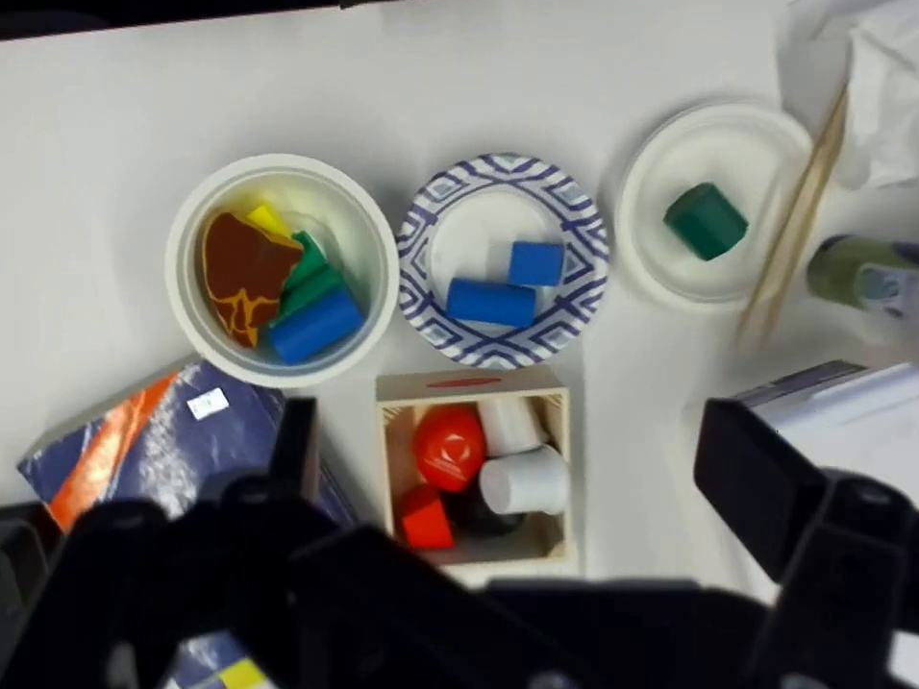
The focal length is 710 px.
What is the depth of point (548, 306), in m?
0.53
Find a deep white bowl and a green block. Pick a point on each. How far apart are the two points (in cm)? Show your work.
Deep white bowl: at (323, 205), depth: about 49.3 cm
Green block: at (703, 219), depth: about 48.9 cm
Gap across the image: about 26.3 cm
Depth gap = 49.3 - 48.9 = 0.4 cm
Straight-line distance = sqrt(gap across the image^2 + depth gap^2) = sqrt(26.3^2 + 0.4^2) = 26.3 cm
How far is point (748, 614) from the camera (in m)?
0.09
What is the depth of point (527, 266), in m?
0.52
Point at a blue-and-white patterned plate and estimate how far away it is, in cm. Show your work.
Position in the image: (503, 200)
Opposite edges: (503, 153), (503, 368)
Size in pixels = 368 - 153 = 215 px
Actual size: about 15.2 cm
Distance = focal length * actual size / size in pixels = 710 * 15.2 / 215 = 50.2 cm
